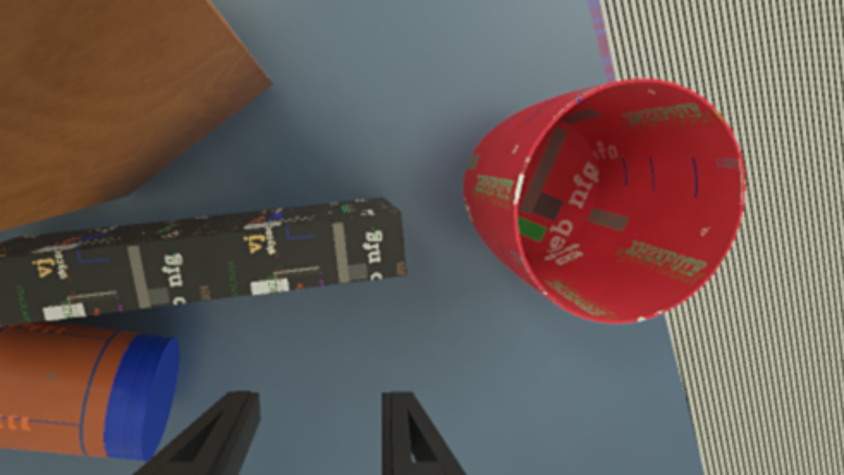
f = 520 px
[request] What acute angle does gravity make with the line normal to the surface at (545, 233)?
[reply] approx. 0°
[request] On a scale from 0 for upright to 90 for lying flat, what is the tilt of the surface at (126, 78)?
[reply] approx. 0°
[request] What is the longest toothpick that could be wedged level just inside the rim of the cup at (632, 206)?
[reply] approx. 83 mm
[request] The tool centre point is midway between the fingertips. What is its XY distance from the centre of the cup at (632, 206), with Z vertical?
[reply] approx. 112 mm
